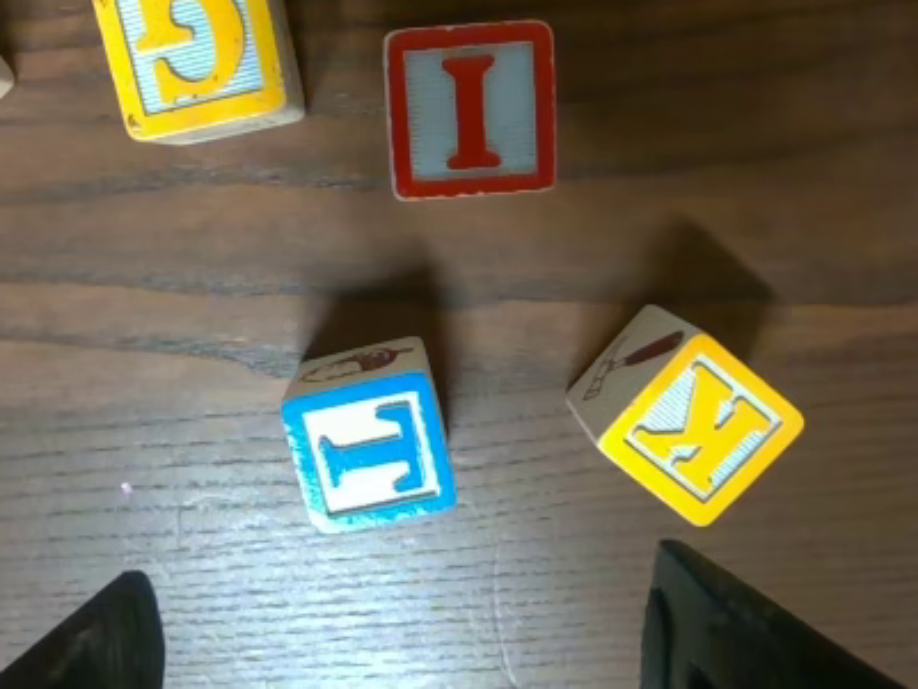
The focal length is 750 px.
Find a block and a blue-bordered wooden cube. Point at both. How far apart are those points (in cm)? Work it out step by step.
Block: at (681, 415), depth ≈ 14.6 cm
Blue-bordered wooden cube: at (360, 406), depth ≈ 14.6 cm
Difference across the image ≈ 6.3 cm
Depth difference = 14.6 - 14.6 = 0.0 cm
Distance = √(difference across the image² + depth difference²) = √(6.3² + 0.0²) = 6.3 cm
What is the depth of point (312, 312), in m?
0.17
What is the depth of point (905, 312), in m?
0.17
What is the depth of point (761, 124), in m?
0.16
